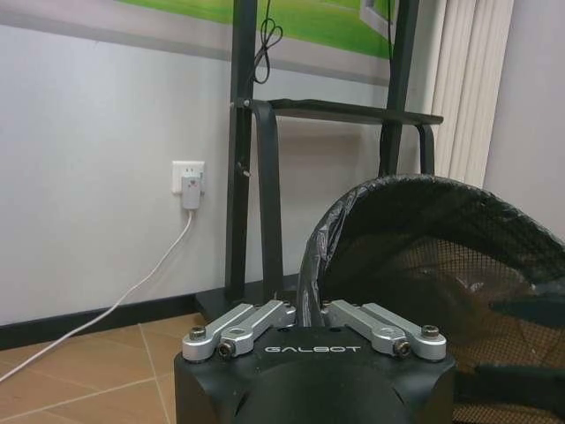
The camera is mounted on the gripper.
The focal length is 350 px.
viewer distance to the spot at (427, 310) ... 0.287 m
viewer distance to the spot at (284, 187) ... 1.067 m
viewer distance to the spot at (122, 93) ... 0.796 m
viewer distance to the spot at (378, 71) ... 1.142 m
